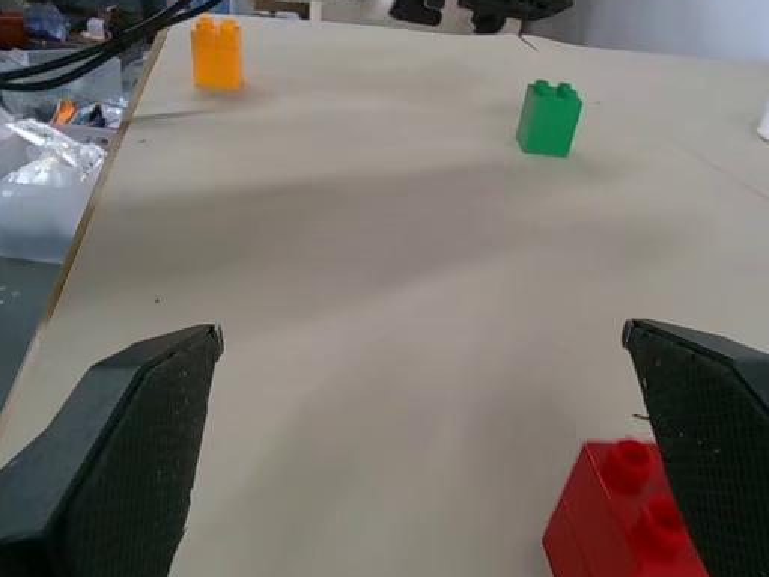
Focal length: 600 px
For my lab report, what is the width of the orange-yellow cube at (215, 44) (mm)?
33
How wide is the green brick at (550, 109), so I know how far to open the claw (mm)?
37
